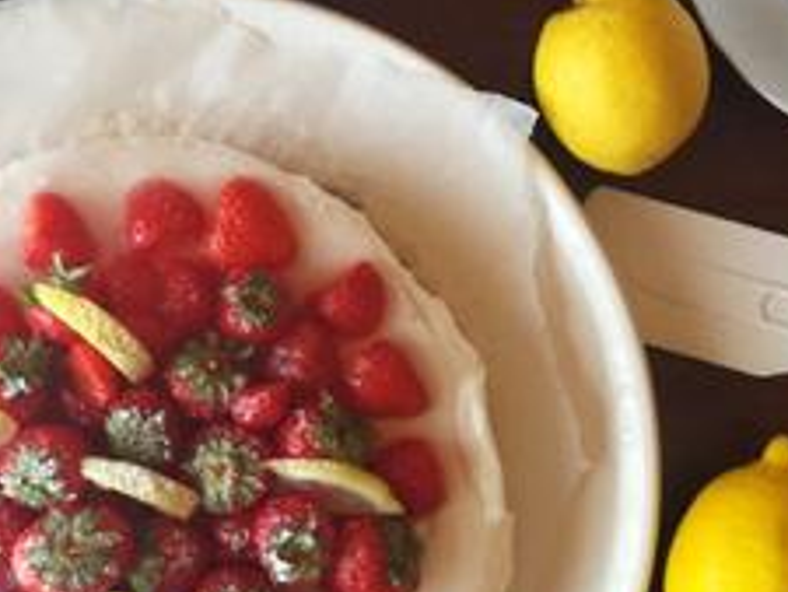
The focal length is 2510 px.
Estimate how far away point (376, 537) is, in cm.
81.9
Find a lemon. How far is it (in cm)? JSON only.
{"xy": [758, 572], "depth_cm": 82.2}
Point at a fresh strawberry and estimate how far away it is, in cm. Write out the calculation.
Pixel: (75, 555)
Endpoints: (19, 583), (131, 527)
Size in the image = sqrt((131 - 19)**2 + (583 - 527)**2) = 125 px
Actual size ~ 4.0 cm
Depth = focal length * actual size / size in the image = 2510 * 4.0 / 125 = 80.3 cm
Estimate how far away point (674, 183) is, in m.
0.891
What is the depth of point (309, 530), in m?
0.805
